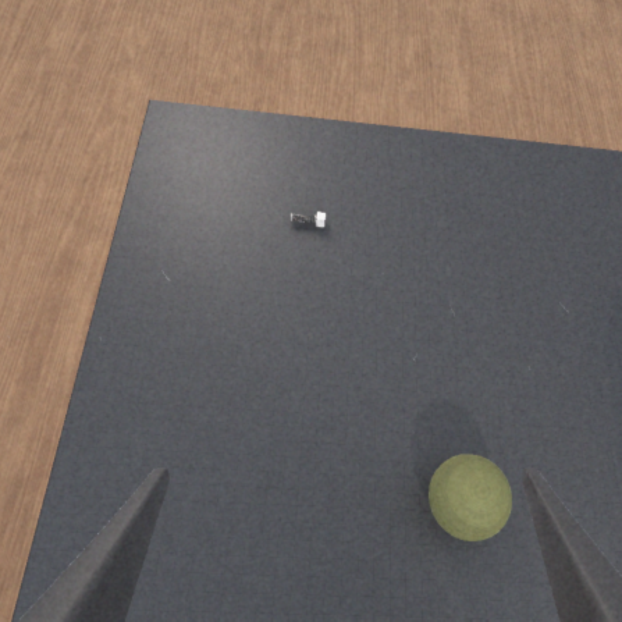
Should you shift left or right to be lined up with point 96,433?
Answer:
Left.
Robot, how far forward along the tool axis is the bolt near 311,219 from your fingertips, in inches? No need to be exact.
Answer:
16 inches.
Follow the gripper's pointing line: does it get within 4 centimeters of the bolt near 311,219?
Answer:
No.
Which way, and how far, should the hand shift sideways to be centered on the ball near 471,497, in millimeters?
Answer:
75 millimeters to the right.
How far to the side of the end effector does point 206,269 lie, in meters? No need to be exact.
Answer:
0.13 meters to the left.
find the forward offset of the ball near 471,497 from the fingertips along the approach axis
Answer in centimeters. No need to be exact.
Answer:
18 centimeters.
